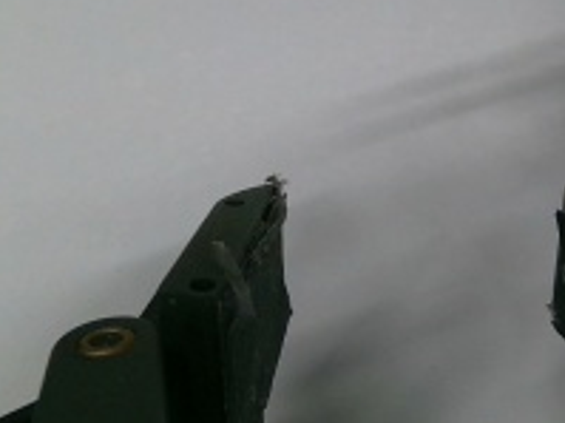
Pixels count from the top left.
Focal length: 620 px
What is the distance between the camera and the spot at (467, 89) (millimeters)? It's 153 millimeters away.
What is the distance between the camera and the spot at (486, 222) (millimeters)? It's 136 millimeters away.
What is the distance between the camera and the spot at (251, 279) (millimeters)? It's 83 millimeters away.
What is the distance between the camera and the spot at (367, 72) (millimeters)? It's 157 millimeters away.
